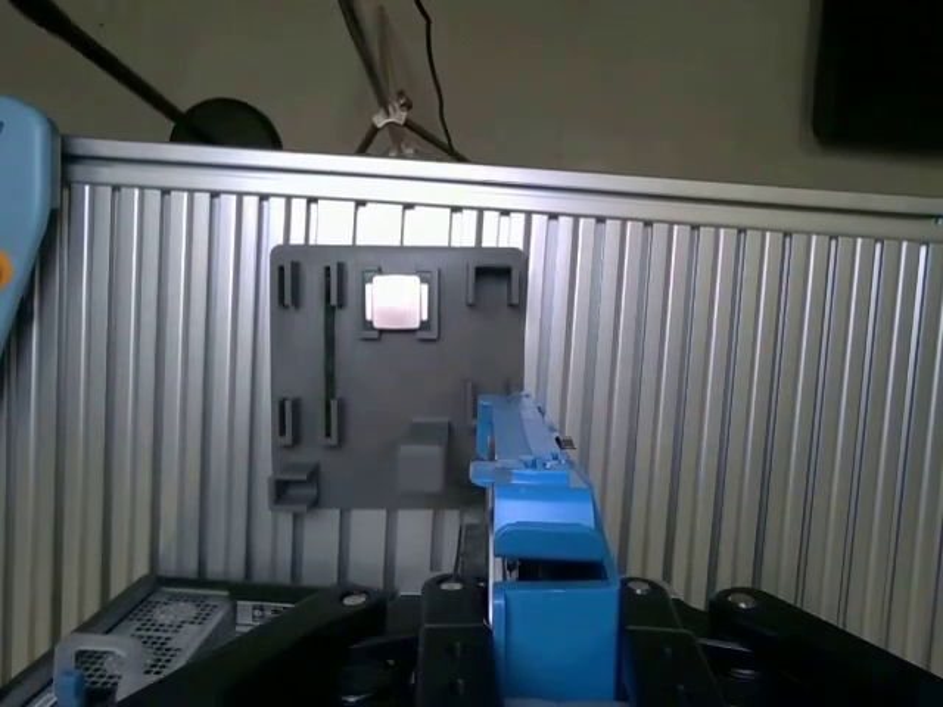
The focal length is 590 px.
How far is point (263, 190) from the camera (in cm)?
46.9
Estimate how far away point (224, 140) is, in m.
1.13
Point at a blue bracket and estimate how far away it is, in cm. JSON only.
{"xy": [554, 604], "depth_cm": 10.5}
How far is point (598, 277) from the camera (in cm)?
48.3
